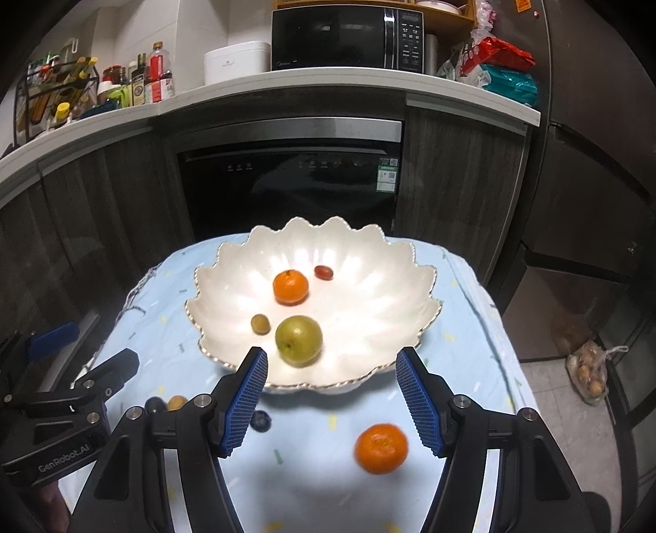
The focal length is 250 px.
the green apple compared to the white scalloped bowl, nearer: the green apple
the green apple width across: 0.046 meters
